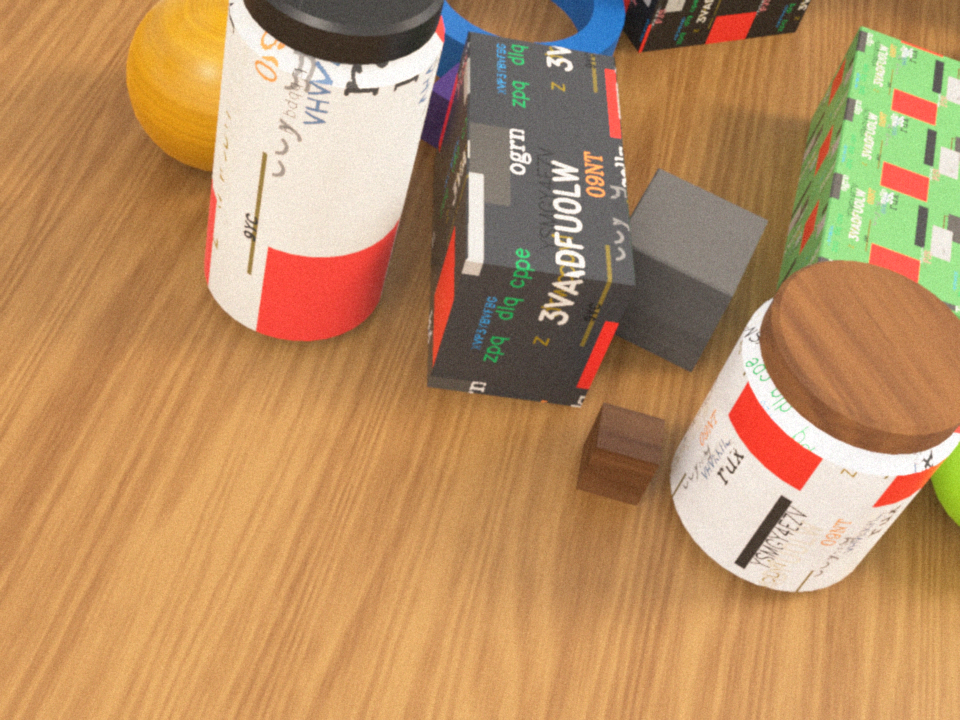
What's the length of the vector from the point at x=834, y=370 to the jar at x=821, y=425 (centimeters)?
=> ~1.8 centimeters.
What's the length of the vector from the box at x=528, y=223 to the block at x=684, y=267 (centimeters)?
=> ~7.3 centimeters.
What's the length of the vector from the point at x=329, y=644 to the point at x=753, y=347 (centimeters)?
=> ~16.9 centimeters.
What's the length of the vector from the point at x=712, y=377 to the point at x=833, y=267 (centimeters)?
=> ~10.6 centimeters.
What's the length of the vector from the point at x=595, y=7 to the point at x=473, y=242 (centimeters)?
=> ~22.8 centimeters.
